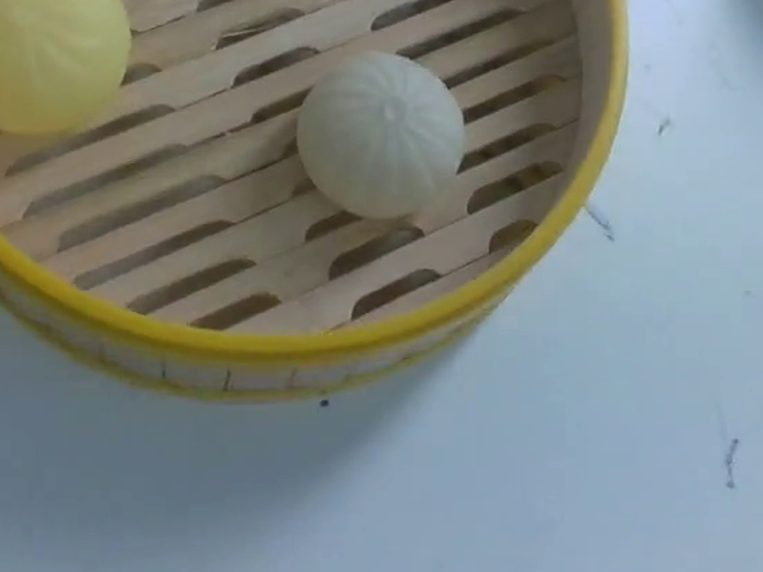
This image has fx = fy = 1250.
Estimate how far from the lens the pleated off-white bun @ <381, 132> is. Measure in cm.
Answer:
36.8 centimetres
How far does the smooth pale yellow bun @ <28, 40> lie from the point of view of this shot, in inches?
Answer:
13.8 inches
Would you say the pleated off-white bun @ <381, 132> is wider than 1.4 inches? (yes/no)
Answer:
yes
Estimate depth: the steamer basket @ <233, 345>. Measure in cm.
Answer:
33.0 centimetres
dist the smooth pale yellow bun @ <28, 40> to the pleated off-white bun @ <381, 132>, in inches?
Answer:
4.0 inches
